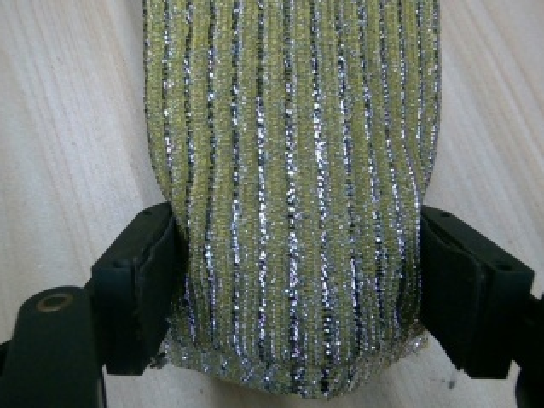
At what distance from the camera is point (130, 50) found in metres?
0.124

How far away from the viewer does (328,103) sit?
79 millimetres

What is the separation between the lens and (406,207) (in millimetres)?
83

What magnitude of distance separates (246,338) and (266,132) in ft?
0.143

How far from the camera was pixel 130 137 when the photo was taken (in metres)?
0.119

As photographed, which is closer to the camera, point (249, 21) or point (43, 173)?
point (249, 21)

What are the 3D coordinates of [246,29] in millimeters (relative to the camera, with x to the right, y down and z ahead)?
(-6, -37, 79)

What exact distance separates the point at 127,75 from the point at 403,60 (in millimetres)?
88

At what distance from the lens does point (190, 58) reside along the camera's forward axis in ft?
0.264

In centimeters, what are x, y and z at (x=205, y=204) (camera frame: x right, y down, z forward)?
(-1.4, 0.0, 8.0)

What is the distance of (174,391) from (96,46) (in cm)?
11.3

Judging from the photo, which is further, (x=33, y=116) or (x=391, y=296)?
(x=33, y=116)

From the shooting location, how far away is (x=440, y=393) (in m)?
0.112

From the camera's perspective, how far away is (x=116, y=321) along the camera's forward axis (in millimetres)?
66

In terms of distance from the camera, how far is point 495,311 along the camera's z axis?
68 mm

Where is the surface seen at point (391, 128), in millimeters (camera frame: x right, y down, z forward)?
(26, -17, 83)

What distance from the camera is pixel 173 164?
0.083 meters

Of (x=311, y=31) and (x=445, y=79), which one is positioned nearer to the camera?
(x=311, y=31)

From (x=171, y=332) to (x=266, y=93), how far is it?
2.29 inches

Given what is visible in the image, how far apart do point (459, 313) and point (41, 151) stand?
125 millimetres

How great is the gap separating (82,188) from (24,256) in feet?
0.089
